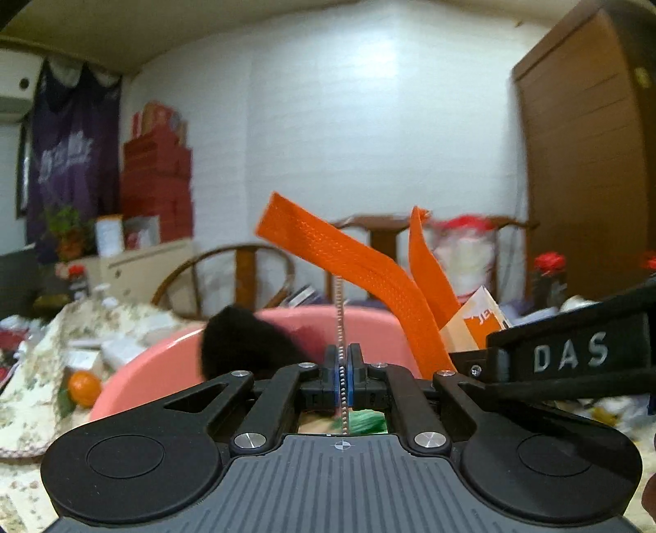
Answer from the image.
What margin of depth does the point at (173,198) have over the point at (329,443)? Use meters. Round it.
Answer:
about 1.3 m
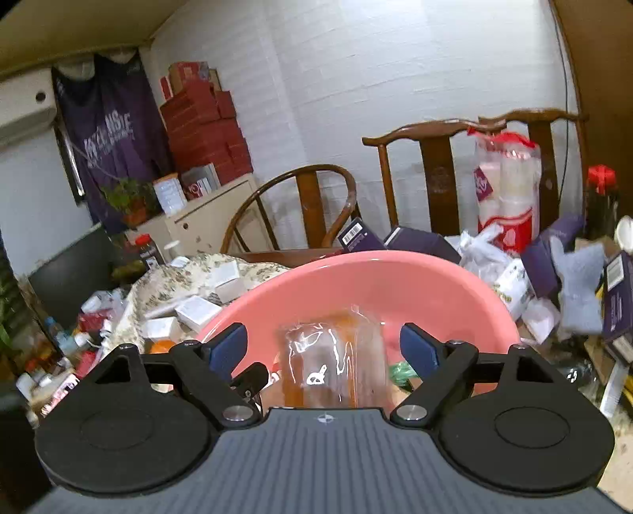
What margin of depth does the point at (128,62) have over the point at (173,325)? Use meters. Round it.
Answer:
about 0.7 m
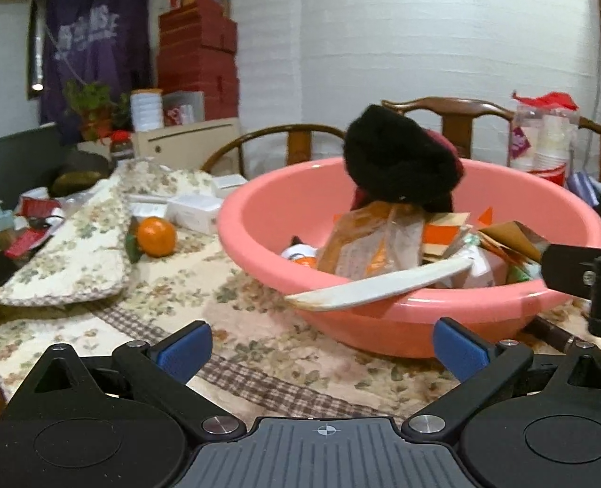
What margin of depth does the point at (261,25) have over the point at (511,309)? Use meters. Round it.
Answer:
about 1.3 m
